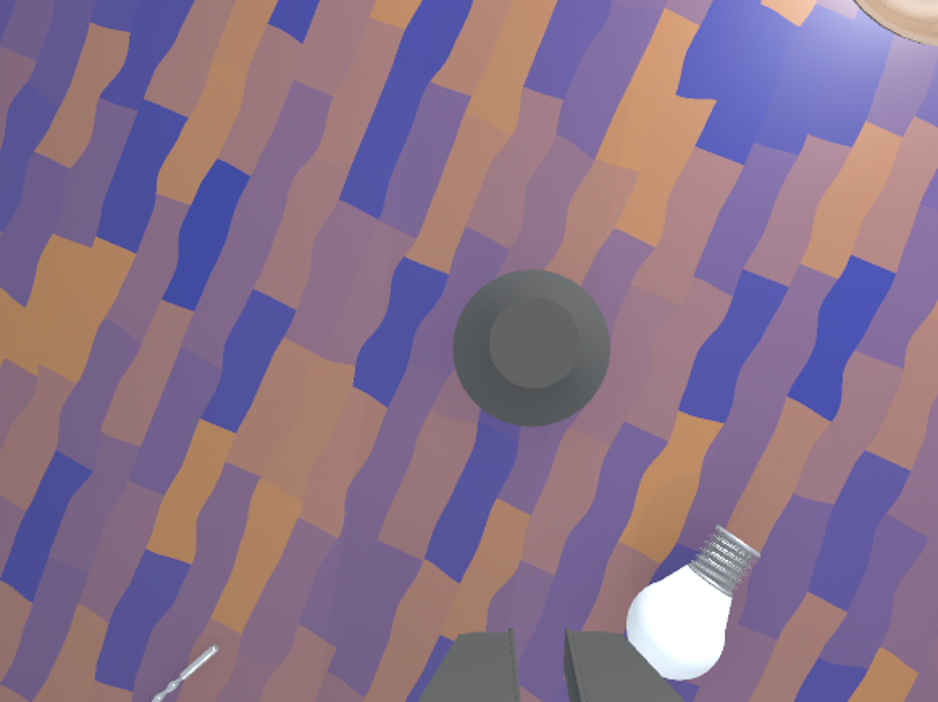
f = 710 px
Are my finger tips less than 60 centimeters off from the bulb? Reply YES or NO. YES.
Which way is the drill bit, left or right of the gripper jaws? left
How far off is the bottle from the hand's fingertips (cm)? 14.2
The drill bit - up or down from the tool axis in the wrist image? down
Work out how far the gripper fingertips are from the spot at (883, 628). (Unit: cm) 35.5
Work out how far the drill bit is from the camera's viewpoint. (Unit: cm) 39.5
